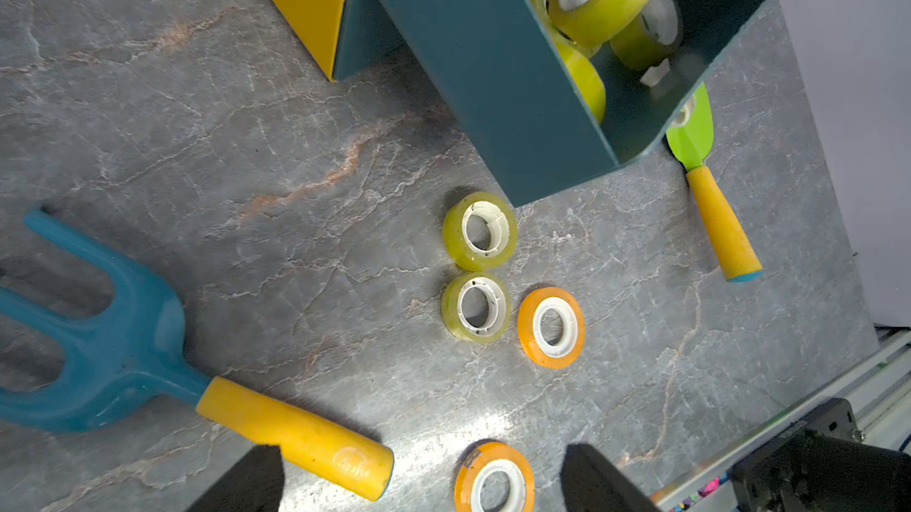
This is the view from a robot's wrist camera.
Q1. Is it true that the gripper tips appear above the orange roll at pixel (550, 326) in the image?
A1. no

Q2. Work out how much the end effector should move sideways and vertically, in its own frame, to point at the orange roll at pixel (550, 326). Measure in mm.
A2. 99 millimeters to the right / 67 millimeters down

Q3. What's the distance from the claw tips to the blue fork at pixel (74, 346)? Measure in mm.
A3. around 157 millimeters

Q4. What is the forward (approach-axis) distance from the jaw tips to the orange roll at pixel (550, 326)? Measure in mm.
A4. around 149 millimeters

